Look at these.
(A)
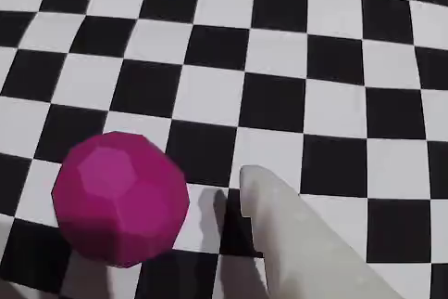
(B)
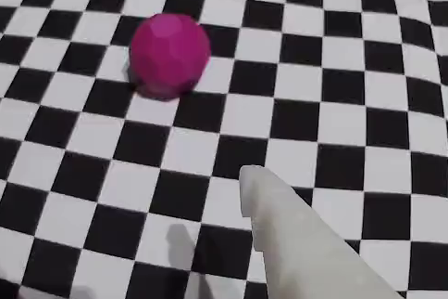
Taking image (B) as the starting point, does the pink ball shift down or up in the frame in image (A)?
down

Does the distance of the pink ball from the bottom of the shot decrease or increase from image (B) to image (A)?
decrease

